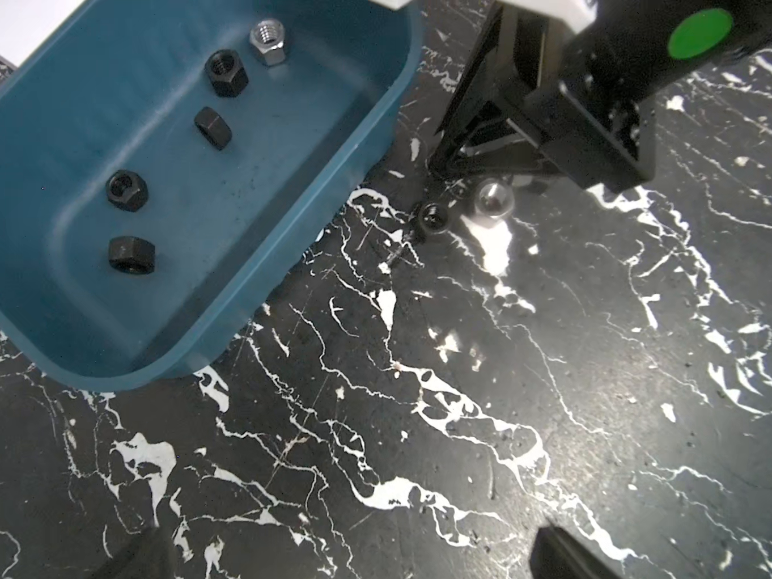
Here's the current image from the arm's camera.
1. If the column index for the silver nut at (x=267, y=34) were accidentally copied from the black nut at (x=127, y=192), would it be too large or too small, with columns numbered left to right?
too small
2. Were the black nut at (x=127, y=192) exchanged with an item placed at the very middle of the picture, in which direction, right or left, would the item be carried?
left
